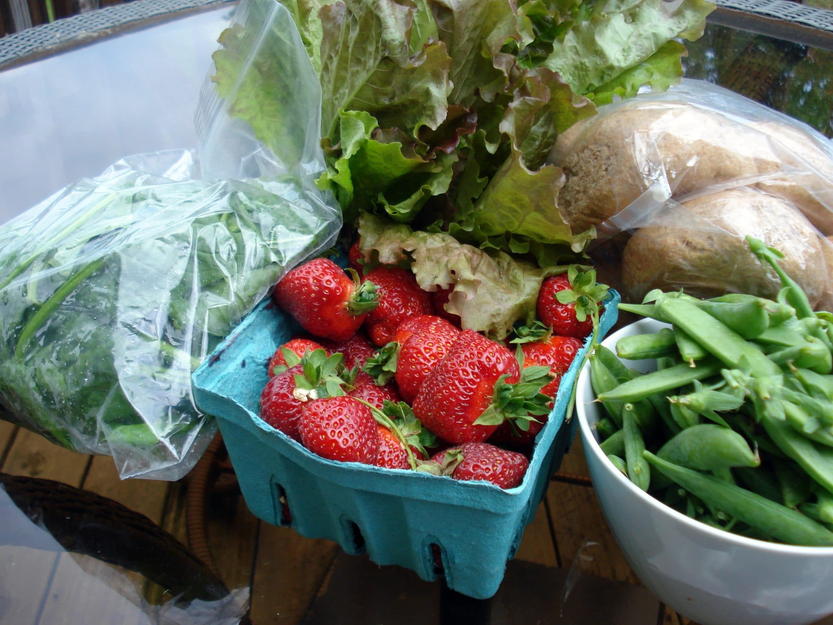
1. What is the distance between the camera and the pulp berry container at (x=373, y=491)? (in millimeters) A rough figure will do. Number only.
326
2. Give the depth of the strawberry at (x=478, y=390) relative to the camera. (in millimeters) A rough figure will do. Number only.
343
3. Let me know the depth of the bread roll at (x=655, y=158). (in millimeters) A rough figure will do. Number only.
400
